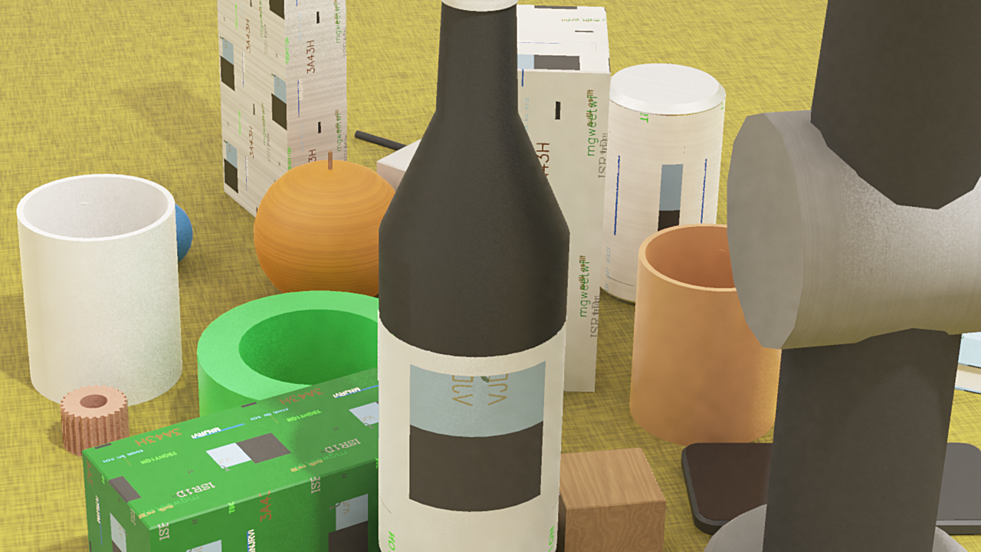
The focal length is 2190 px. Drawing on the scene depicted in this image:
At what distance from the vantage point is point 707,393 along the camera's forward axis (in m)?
1.066

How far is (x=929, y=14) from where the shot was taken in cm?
76.3

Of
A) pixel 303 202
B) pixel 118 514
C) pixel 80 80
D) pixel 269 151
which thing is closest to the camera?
pixel 118 514

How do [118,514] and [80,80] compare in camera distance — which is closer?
[118,514]

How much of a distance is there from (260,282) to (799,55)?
1.659 ft

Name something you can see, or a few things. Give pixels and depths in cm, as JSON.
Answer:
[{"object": "mug", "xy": [697, 344], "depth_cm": 105.5}, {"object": "can", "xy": [657, 162], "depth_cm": 116.6}]

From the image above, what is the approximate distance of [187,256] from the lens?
1.254 metres

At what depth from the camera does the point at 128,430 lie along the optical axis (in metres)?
1.070

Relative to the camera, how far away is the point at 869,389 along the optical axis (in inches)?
33.42

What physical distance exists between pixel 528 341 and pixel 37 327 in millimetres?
339

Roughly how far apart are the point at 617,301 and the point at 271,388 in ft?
0.849

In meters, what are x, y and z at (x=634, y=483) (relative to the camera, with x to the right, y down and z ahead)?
(0.064, 0.092, 0.968)

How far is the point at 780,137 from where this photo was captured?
2.679 feet

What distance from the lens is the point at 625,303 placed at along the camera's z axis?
121.4cm

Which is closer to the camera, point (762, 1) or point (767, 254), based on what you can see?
point (767, 254)

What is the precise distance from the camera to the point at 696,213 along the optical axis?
1186 mm

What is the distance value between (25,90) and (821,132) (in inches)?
30.92

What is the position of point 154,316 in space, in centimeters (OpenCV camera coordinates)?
(-16.8, 2.0, 109.2)
